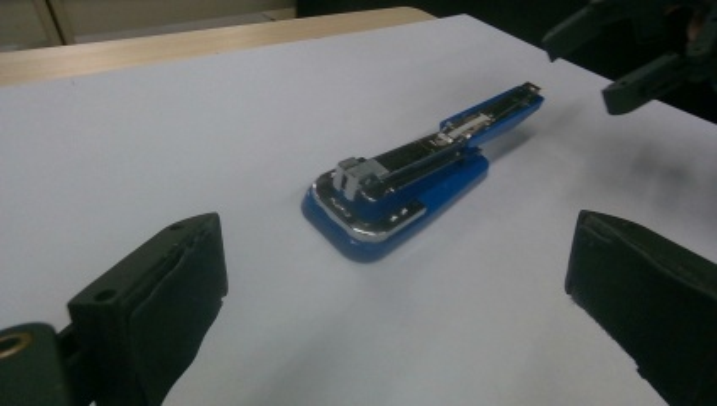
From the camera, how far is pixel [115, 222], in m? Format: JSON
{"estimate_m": 0.183}
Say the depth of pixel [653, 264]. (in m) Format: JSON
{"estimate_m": 0.070}
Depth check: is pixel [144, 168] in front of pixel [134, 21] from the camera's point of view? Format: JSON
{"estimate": true}
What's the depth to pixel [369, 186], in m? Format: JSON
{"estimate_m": 0.190}
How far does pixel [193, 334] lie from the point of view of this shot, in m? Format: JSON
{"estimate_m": 0.077}
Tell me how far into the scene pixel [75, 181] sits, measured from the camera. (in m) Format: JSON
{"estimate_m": 0.196}
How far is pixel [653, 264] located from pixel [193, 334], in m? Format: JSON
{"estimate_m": 0.093}
